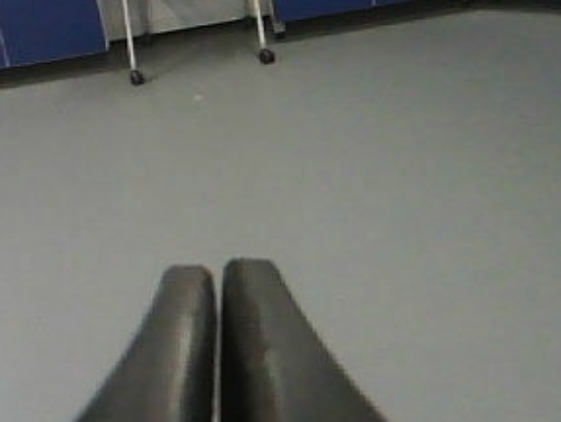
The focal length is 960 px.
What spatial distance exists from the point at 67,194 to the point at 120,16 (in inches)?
52.62

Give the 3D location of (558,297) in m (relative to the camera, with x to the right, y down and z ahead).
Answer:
(0.542, 0.166, 1.979)

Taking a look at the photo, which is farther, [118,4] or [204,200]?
[118,4]

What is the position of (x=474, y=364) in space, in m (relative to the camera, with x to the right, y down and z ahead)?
(0.348, 0.273, 1.832)

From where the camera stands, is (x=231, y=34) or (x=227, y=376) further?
(x=231, y=34)

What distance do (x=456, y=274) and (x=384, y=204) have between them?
0.37 m

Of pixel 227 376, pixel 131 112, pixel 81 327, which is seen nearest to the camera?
pixel 227 376

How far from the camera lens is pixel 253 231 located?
238.5cm

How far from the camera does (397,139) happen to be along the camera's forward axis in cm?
275.5

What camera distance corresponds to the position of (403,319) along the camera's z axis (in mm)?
1983

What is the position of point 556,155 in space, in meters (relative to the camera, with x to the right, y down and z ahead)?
(0.705, -0.147, 2.533)

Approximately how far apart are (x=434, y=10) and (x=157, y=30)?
3.798ft

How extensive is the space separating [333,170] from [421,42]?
109.0 cm

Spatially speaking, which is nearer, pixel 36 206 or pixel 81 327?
pixel 81 327

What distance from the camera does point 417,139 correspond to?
9.020 ft

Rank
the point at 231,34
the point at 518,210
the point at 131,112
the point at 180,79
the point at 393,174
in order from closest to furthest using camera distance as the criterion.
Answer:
the point at 518,210, the point at 393,174, the point at 131,112, the point at 180,79, the point at 231,34

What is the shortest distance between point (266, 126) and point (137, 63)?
1016 millimetres

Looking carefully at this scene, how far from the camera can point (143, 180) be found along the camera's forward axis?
2740mm

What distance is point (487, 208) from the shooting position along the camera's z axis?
92.06 inches

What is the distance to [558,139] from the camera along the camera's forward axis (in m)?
2.62

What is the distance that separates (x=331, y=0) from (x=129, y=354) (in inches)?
145.81

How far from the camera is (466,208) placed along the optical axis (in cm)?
235.3

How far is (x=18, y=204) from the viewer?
2.72 metres
